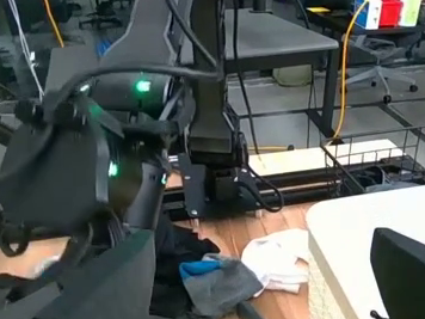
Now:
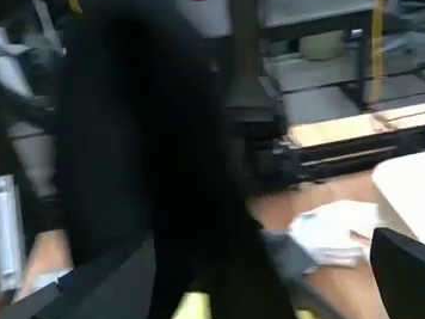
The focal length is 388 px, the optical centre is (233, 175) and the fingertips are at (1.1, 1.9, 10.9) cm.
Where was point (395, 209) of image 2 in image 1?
[320, 247]
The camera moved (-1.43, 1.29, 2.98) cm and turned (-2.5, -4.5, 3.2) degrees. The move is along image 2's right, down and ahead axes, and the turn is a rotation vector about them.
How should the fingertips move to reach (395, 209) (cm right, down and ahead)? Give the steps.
Match in image 1: (320, 247)
Lens distortion: small
Corrected for the turn = (320, 247) rotated by (2.5, 4.5, -3.2) degrees = (355, 225)
Shift in x = 355 - 395 = -40 px
Pixels from centre = 355 - 233 = 122 px
Depth = (focal length * move right - pixels from centre * move ahead) / shift = (388 * (-1.43) - 122 * 2.98) / (-40) = (-554.84 - 363.56) / (-40) = -918.4 / (-40) = 23.0 cm
Right of the camera = (x - centre x) * depth / focal length = (395 - 233) * 23.0 / 388 = 9.6 cm
Down from the camera = (y - centre y) * depth / focal length = (209 - 175) * 23.0 / 388 = 2.0 cm
From the fingertips = (right, down, depth) - fingertips = (9.6, 2.0, 23.0) - (1.1, 1.9, 10.9) = (8.5, 0.1, 12.1) cm
Is that point where the fingertips would close? no
